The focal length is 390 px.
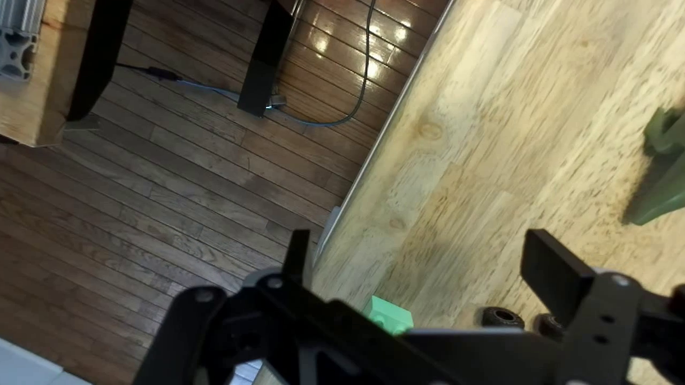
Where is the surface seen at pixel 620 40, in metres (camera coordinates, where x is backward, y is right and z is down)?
(-0.241, 0.168, -0.095)

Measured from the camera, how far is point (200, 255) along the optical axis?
1338mm

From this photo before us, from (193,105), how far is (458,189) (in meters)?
1.109

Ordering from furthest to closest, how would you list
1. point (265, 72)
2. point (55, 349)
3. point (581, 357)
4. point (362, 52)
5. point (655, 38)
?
point (55, 349), point (362, 52), point (265, 72), point (655, 38), point (581, 357)

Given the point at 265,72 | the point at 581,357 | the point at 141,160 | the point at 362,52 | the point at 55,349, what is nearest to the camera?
the point at 581,357

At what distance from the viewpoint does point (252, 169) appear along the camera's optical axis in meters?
1.237

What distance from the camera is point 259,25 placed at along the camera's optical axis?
3.703 feet

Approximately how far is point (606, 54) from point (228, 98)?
1.092 meters

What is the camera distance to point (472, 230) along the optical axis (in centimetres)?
27.5

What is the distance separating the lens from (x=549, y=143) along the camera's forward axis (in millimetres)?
259

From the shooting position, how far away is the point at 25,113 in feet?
1.042

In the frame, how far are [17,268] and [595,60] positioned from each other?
5.879 feet

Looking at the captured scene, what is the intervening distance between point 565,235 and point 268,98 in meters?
0.880

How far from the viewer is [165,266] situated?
4.457 feet

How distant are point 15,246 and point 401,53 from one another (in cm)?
146.3

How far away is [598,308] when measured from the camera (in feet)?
0.312

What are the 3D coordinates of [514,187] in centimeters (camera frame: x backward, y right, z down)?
(-26.7, 11.5, -0.6)

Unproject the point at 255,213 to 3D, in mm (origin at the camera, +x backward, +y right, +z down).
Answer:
(-1277, -293, 59)

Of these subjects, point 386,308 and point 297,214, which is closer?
point 386,308

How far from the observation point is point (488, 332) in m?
0.097

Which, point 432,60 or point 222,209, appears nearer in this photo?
point 432,60

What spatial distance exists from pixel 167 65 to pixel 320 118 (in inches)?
19.09

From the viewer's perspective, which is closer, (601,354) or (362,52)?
(601,354)
